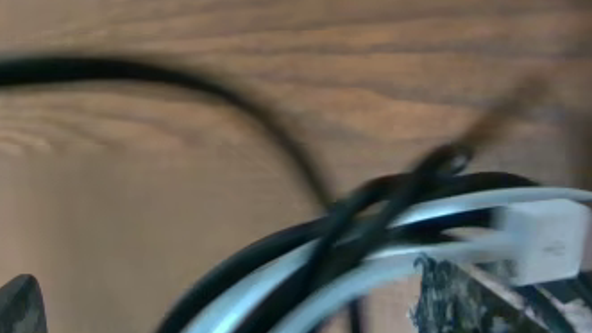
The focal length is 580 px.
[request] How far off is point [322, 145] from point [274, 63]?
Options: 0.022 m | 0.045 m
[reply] 0.045 m
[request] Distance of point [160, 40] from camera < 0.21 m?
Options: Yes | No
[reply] No
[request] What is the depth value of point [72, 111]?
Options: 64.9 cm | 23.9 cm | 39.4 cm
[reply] 39.4 cm
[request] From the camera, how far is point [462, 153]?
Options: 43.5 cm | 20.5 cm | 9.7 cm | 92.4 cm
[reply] 20.5 cm
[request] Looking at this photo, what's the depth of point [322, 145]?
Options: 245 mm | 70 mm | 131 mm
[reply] 245 mm
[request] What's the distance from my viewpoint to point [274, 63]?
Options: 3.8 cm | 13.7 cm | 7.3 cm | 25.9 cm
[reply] 25.9 cm
